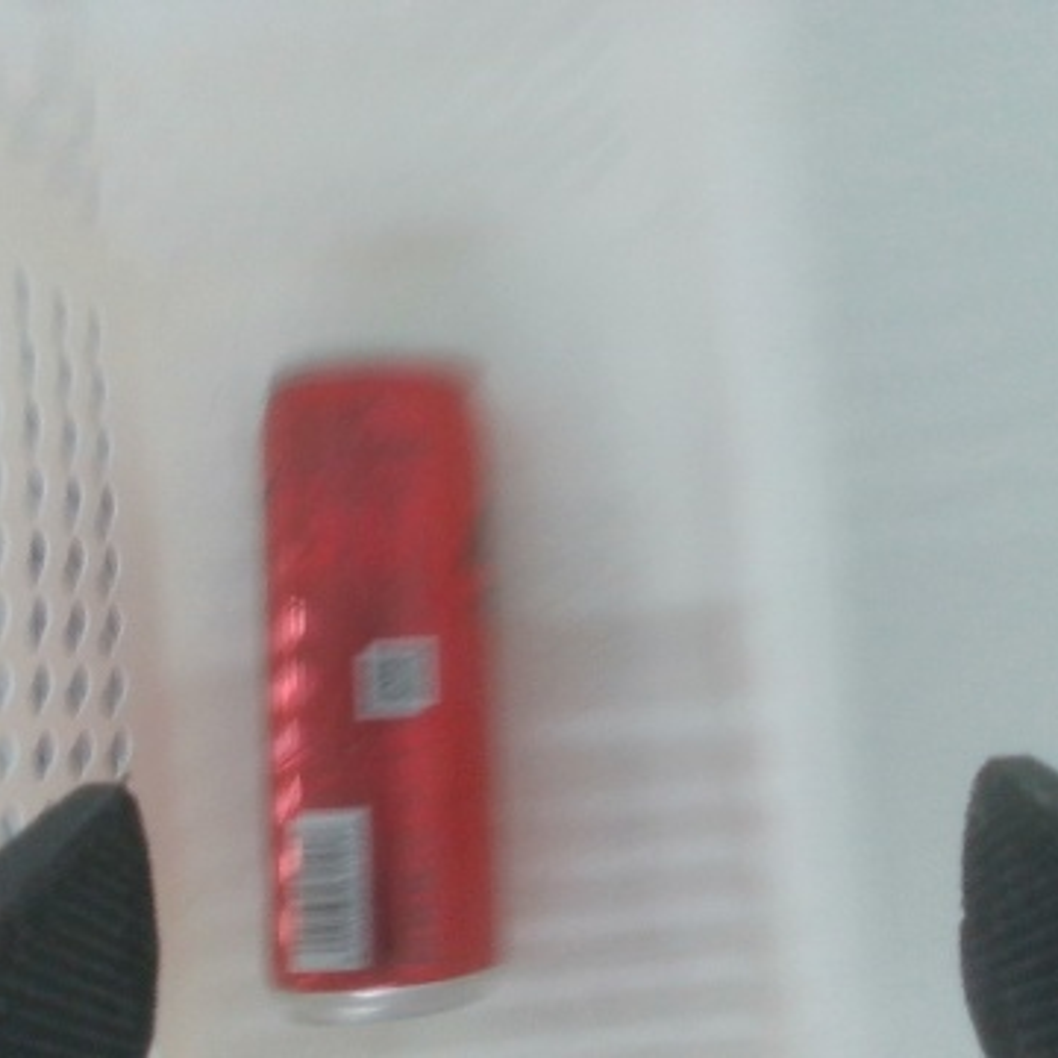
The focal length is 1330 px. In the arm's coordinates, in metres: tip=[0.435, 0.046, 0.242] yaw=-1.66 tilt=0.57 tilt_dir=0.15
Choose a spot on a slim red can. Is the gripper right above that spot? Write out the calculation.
Slim red can: at (380, 686)
Where the gripper would land: (679, 784)
Offset right in the picture ≈ -0.055 m
Offset up in the picture ≈ 0.024 m
Picture right, in the arm's axes = (cos(yaw), sin(yaw)) = (cos(-1.66), sin(-1.66)) = (-0.089, -0.996)
Picture up, in the arm's axes = (-sin(yaw), cos(yaw)) = (0.996, -0.089)
Move = offset right × picture right + offset up × picture up = -0.055 × (-0.089, -0.996) + 0.024 × (0.996, -0.089) = (0.029, 0.053) m
Target = tip + move = (0.435, 0.046) + (0.029, 0.053) = (0.464, 0.099) m
Length of the move = √(0.029² + 0.053²) = 0.060 m
Lined up (within 0.02 m)? 0.060 ≥ 0.02, so no
